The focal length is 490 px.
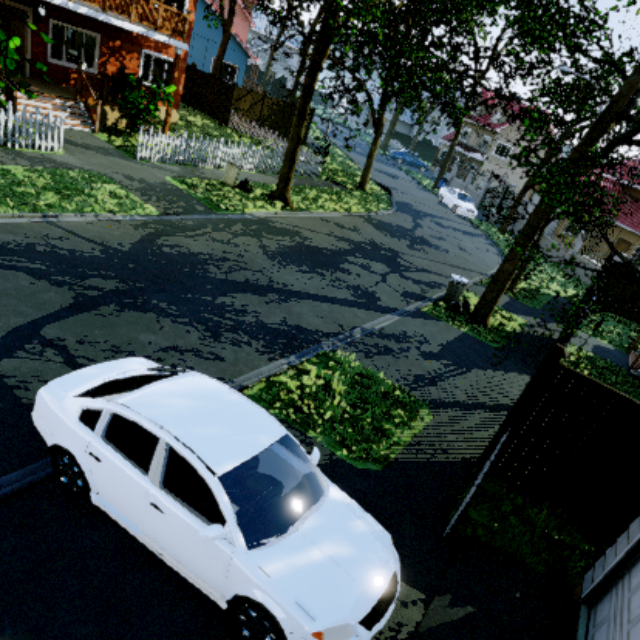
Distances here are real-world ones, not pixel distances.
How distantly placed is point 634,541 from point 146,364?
6.42 metres

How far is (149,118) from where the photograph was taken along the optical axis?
2273cm

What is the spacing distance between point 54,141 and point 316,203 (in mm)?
10389

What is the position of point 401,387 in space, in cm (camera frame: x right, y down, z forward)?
(175, 147, 1030)

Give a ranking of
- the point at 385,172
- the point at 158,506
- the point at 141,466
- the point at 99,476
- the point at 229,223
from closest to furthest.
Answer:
the point at 158,506
the point at 99,476
the point at 141,466
the point at 229,223
the point at 385,172

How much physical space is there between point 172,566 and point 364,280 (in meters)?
12.2

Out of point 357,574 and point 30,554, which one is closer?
point 357,574

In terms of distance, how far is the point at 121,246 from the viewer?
485 inches

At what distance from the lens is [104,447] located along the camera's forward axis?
524 centimetres

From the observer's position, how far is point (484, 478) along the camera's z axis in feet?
27.3

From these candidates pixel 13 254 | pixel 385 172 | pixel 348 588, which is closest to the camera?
pixel 348 588

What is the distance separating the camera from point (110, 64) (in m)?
22.6

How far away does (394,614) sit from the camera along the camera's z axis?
17.6 ft

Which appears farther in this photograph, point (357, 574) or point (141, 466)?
point (141, 466)

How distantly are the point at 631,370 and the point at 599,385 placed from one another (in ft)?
36.8

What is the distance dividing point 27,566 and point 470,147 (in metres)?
57.5

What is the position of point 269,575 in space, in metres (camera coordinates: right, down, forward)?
(-0.46, 2.37, 4.37)

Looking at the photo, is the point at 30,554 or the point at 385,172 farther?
the point at 385,172

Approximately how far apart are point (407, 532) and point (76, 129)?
18.8 metres

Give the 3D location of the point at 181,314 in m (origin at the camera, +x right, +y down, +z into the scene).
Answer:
(-2.75, -0.04, 10.34)

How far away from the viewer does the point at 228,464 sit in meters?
4.88

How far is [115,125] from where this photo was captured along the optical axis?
21.7m

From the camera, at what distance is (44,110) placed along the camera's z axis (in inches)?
734
